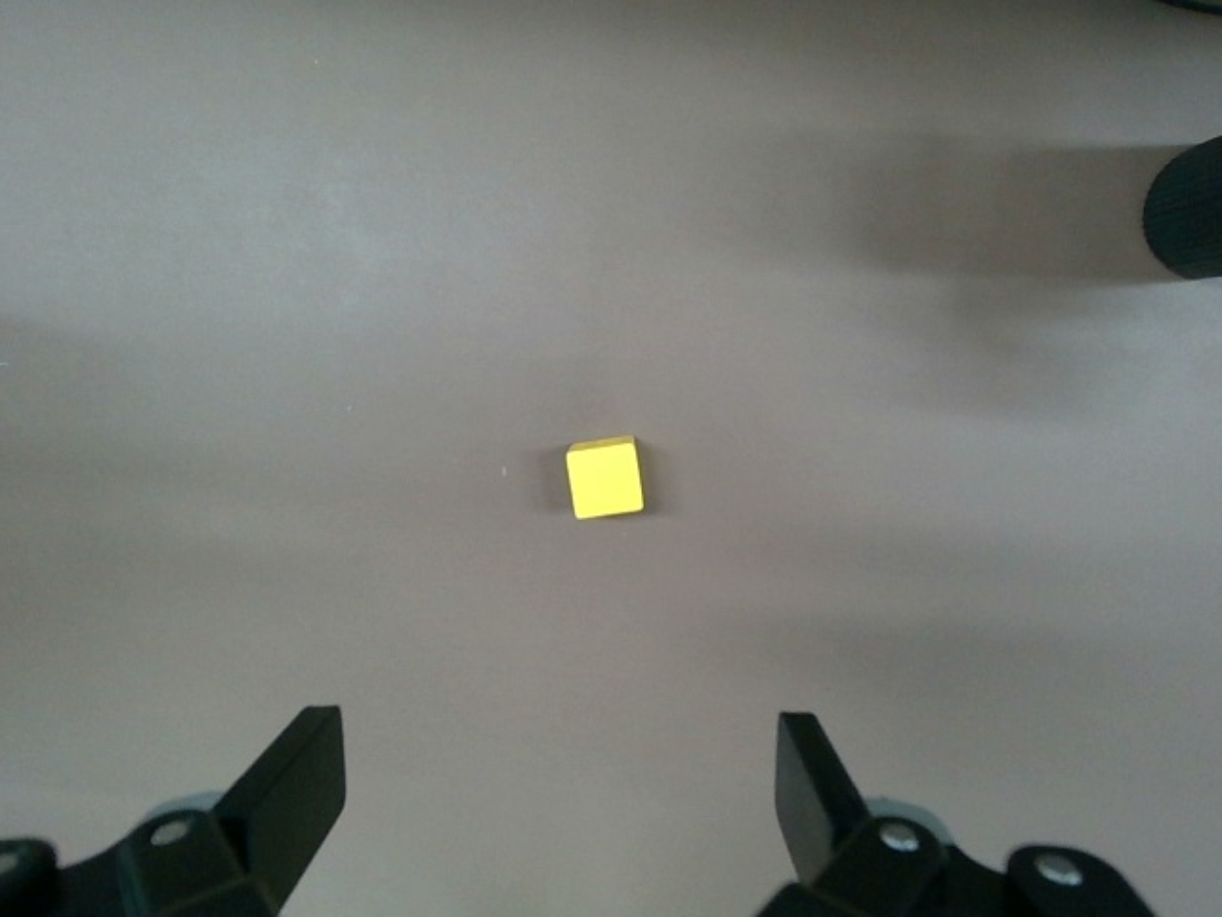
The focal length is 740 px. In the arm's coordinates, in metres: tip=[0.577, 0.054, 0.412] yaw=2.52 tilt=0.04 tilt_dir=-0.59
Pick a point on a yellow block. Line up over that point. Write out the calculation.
Yellow block: at (606, 478)
Where the gripper would land: (617, 486)
Error right in the picture ≈ -0.008 m
Error up in the picture ≈ 0.005 m
Picture right, in the arm's axes = (cos(yaw), sin(yaw)) = (cos(2.52), sin(2.52)) = (-0.813, 0.582)
Picture up, in the arm's axes = (-sin(yaw), cos(yaw)) = (-0.582, -0.813)
Move = error right × picture right + error up × picture up = -0.008 × (-0.813, 0.582) + 0.005 × (-0.582, -0.813) = (0.004, -0.009) m
New position = tip + move = (0.577, 0.054) + (0.004, -0.009) = (0.581, 0.045) m
Distance to move = √(0.004² + (-0.009)²) = 0.010 m
Already lined up (within 0.02 m)? 0.010 < 0.02, so yes
